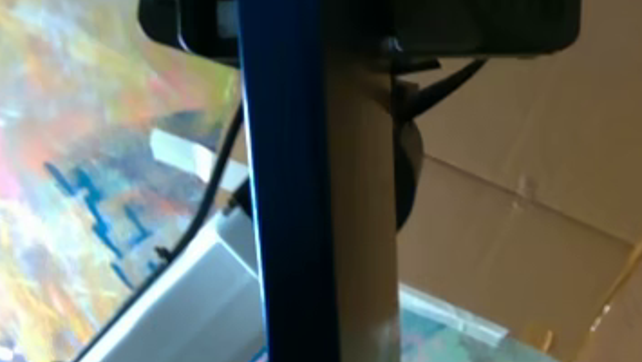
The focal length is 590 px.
Question: Need depth of the spot at pixel column 178, row 332 from the camera.
(A) 10.0in
(B) 5.2in
(C) 19.3in
Answer: A

Question: Distance from the spot at pixel column 255, row 344 to the spot at pixel column 69, row 91?
(A) 16.5in
(B) 62.9in
(C) 32.2in
(D) 122.9in
Answer: C

Question: In this picture, how far from the camera is the spot at pixel column 635, row 102?
(A) 27.0in
(B) 85.5in
(C) 48.0in
Answer: A

